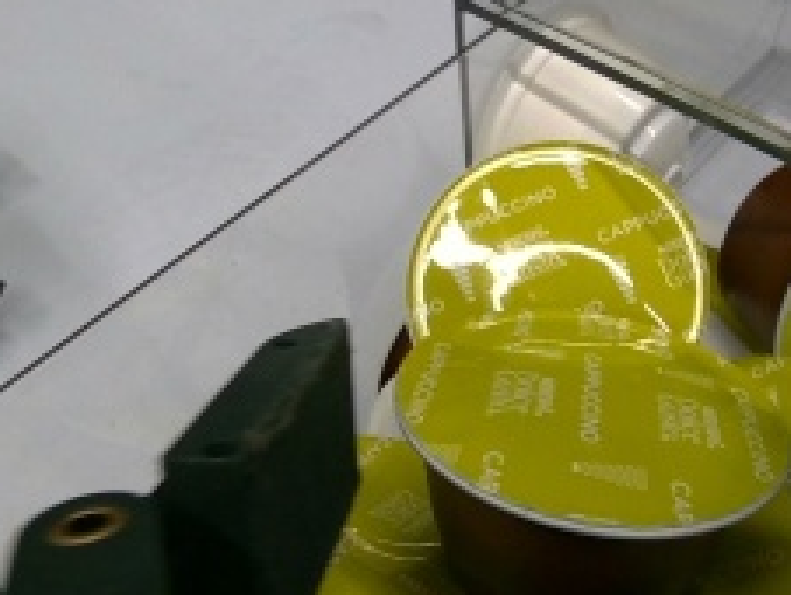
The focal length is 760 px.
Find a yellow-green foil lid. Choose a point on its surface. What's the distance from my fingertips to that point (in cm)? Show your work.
Where the fingertips would meet: at (572, 408), depth ≈ 11.2 cm
Yellow-green foil lid: at (558, 232), depth ≈ 13.2 cm
Ahead = object depth − fingertip depth = 13.2 − 11.2 = 2.0 cm
Right of the fingertips ≈ -0.1 cm
Down from the fingertips ≈ -2.9 cm
Total distance = √(ahead² + right² + down²) = √(2.0² + (-0.1)² + (-2.9)²) = 3.5 cm
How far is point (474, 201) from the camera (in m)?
0.132
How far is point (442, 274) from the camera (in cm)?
13.2
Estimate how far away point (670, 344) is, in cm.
10.9
